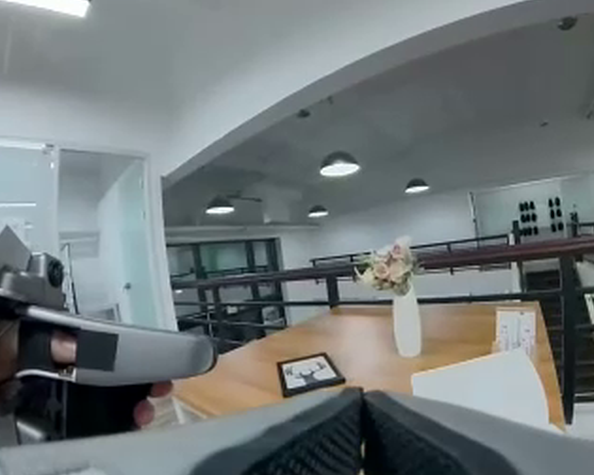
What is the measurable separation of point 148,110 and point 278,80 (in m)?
1.947

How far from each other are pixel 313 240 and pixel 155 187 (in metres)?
4.557

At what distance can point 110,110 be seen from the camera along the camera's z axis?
2774 millimetres

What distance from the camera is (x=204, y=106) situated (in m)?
2.663

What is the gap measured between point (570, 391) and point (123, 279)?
4205 millimetres

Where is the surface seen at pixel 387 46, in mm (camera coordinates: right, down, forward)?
(459, -1078, 1365)

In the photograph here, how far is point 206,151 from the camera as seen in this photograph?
266.7 cm

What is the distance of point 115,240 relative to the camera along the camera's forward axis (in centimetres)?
330.4

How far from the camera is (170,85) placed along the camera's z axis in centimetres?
309.0

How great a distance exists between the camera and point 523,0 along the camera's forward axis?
85.3 cm

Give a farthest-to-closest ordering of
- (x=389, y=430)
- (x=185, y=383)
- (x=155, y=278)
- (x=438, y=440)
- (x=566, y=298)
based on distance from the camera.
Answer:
(x=155, y=278)
(x=566, y=298)
(x=185, y=383)
(x=389, y=430)
(x=438, y=440)

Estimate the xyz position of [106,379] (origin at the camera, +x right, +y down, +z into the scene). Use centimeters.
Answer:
(-10.0, 7.0, 12.9)

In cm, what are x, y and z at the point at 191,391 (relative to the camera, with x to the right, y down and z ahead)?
(-29.8, 40.7, 71.4)

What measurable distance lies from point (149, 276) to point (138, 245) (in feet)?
1.294

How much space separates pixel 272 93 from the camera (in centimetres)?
198.7

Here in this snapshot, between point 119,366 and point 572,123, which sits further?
point 572,123

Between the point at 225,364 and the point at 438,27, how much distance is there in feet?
5.904

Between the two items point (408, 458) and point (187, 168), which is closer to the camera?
point (408, 458)

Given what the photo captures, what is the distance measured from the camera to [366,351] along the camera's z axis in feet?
2.647

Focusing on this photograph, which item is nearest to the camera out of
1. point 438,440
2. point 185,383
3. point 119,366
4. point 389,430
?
point 438,440

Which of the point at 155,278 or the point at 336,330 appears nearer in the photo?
the point at 336,330

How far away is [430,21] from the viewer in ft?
3.905

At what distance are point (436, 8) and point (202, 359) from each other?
181.4 cm
